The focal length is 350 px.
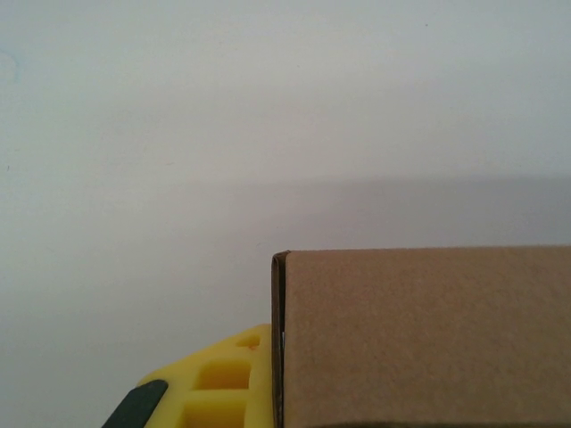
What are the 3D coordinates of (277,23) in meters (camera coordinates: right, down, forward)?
(-0.004, -0.159, 0.291)

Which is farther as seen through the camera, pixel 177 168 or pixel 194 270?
pixel 177 168

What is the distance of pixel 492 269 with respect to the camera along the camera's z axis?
3.37 inches

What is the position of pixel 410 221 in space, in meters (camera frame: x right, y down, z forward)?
(0.074, 0.004, 0.200)

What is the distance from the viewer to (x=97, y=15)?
30.5 centimetres

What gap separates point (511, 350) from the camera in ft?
0.219

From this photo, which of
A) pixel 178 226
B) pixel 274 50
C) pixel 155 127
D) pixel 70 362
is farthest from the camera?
pixel 274 50

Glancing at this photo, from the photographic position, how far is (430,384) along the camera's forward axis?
0.061 meters

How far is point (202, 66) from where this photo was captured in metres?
0.268

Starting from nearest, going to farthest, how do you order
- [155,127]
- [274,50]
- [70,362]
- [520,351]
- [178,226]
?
[520,351]
[70,362]
[178,226]
[155,127]
[274,50]

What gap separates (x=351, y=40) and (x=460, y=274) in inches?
9.72

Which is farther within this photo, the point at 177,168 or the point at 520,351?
the point at 177,168

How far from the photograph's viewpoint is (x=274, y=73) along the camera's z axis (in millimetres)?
262

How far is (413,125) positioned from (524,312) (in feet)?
0.599

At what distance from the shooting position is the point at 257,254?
193 millimetres

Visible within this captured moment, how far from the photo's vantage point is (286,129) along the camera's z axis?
23.5 cm

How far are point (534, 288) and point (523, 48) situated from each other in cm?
26.8

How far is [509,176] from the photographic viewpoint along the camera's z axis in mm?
212

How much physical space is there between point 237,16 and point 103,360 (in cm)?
27.7

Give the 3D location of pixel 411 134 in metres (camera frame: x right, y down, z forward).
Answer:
(0.086, -0.053, 0.231)

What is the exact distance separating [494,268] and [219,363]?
69 millimetres

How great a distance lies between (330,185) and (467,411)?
163 millimetres
